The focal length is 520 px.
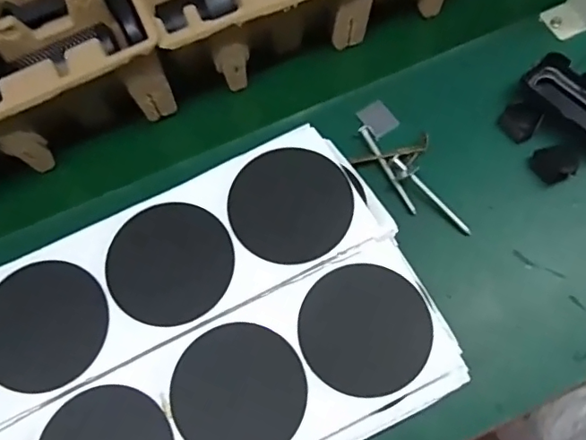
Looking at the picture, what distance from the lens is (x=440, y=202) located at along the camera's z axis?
494 millimetres

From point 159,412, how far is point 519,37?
51.0 centimetres

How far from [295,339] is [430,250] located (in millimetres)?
176

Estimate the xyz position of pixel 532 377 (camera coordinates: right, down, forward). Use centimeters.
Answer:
(20.3, 13.4, 43.2)

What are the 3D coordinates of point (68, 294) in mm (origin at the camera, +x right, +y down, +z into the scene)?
(-164, 55, 375)

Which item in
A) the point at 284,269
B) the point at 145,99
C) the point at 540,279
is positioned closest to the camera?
the point at 284,269

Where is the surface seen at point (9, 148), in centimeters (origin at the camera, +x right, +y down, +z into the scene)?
(-26.4, -6.6, 48.5)

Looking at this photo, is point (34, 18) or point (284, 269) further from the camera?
point (34, 18)

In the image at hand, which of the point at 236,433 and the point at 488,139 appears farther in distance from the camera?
the point at 488,139

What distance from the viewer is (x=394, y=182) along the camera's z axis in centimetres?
50.0

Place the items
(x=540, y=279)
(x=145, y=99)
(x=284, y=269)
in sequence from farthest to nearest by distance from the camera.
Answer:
(x=145, y=99), (x=540, y=279), (x=284, y=269)

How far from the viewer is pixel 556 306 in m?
0.455

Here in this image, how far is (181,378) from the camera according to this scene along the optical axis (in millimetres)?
363

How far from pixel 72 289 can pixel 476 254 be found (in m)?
0.347

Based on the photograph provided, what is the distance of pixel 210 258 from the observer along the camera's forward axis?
38.3cm

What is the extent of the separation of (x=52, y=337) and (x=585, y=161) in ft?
1.629

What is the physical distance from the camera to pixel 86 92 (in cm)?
51.1

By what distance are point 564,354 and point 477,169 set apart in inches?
7.34

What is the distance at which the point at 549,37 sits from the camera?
559 mm

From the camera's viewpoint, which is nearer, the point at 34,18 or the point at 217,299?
the point at 217,299

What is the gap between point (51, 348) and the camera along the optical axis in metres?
0.363

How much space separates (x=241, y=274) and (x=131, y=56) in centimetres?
21.7

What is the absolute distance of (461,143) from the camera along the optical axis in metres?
0.522
